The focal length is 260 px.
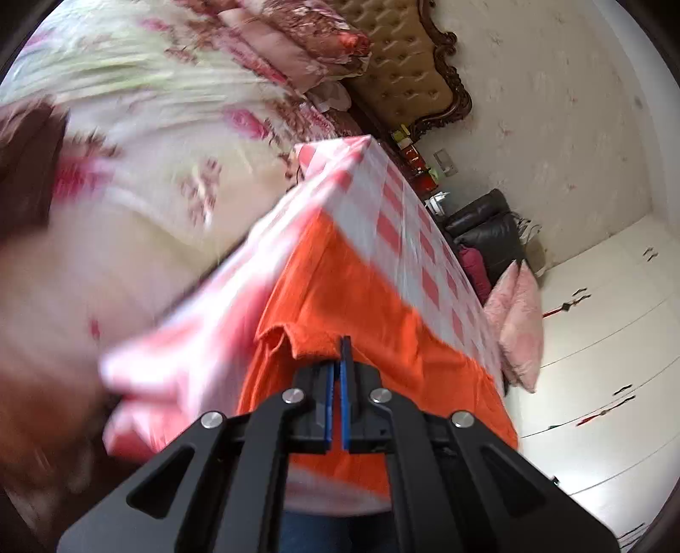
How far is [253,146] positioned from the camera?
536mm

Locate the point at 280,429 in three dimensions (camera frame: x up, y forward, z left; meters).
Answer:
(-0.042, 0.065, 0.017)

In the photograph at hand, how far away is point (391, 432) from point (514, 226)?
1607 mm

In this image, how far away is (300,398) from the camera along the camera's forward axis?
77 millimetres

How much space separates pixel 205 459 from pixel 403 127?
5.085ft

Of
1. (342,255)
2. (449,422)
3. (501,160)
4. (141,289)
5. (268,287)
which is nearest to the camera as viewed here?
(449,422)

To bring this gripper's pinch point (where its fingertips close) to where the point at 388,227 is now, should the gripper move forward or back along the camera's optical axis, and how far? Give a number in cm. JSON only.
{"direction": "forward", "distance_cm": 22.5}

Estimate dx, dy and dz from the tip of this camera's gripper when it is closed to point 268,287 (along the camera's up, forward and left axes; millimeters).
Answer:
(30, 37, 46)

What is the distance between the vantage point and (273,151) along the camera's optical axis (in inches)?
23.30

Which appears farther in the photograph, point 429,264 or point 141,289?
point 429,264

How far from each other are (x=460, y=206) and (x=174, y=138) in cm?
163.4

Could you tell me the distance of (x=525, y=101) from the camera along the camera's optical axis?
100.7 cm

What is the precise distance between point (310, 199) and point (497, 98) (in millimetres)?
1603

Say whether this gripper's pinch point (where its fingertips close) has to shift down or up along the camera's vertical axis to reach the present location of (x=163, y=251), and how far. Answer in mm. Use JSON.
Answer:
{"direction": "up", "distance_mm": 76}

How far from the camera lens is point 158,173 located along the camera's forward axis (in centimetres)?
32.3

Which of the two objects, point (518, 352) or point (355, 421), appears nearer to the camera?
point (355, 421)

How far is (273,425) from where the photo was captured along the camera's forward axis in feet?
0.215

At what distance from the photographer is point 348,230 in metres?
0.264

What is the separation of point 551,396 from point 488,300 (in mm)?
674

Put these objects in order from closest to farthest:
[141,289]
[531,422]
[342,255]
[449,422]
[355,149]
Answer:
1. [449,422]
2. [342,255]
3. [141,289]
4. [355,149]
5. [531,422]

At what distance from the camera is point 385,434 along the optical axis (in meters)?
0.068

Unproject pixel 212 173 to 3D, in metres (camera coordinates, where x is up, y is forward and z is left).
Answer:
(0.198, 0.417, 0.236)

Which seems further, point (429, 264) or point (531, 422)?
point (531, 422)

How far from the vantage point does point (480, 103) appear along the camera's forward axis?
1.132 meters

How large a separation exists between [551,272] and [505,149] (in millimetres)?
986

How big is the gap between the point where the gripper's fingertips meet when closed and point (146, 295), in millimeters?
283

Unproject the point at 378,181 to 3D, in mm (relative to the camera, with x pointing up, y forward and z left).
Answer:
(165, 413, -63)
